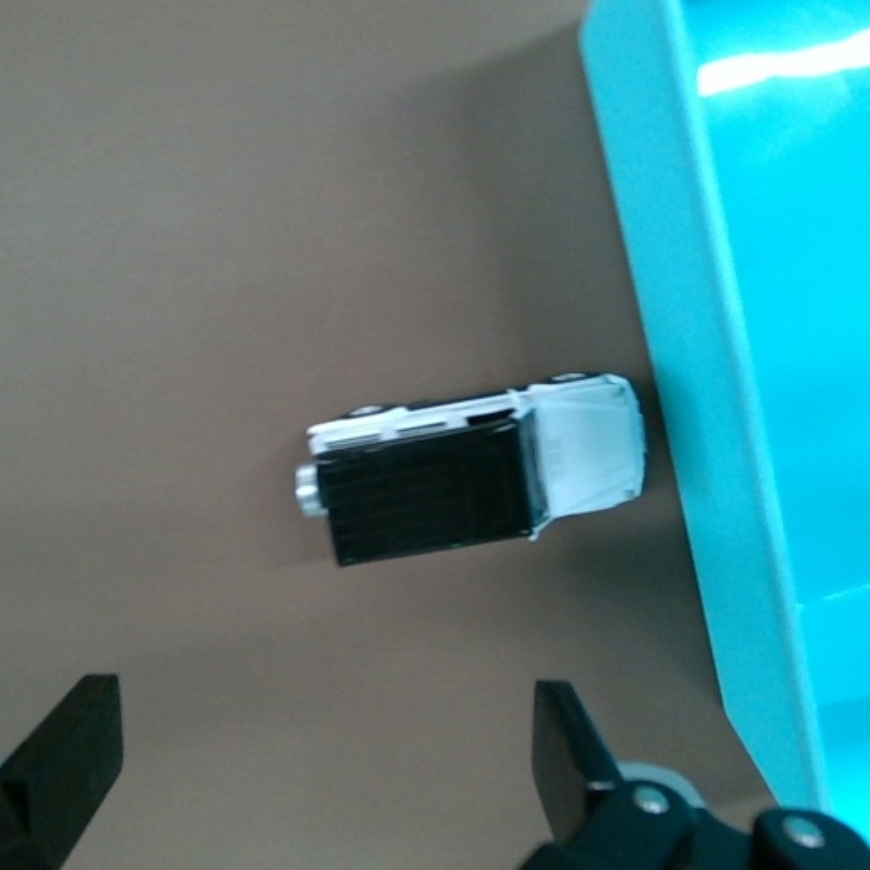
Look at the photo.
Calculate the end-effector-frame translation, excluding approach, that aligns the gripper with the turquoise bin seen at column 780, row 131. [inches] Depth aside, aligning with the turquoise bin seen at column 780, row 131 needs a move of 6.3 in to the right and 6.3 in up.
